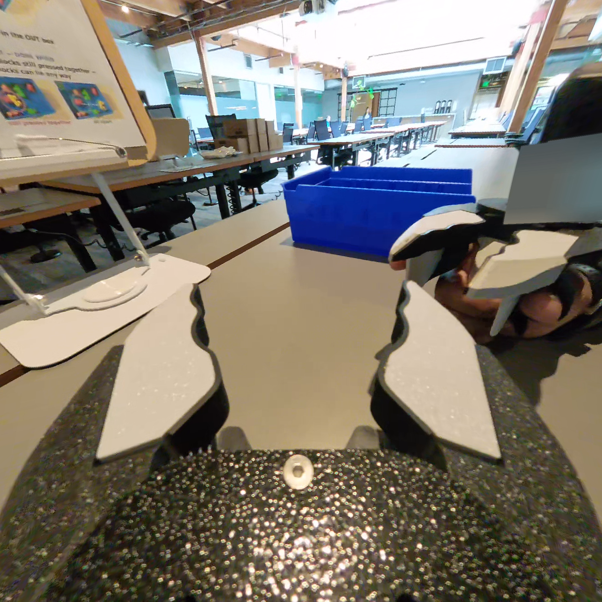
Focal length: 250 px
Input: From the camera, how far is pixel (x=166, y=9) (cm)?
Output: 484.4 cm
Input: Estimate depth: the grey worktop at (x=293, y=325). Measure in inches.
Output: 11.0 in
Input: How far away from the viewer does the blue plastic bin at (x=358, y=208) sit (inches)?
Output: 14.9 in
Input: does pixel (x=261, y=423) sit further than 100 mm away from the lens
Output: Yep
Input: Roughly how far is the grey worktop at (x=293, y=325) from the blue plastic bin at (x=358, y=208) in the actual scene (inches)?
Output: 8.5 in
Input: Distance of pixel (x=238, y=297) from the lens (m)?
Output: 0.331 m
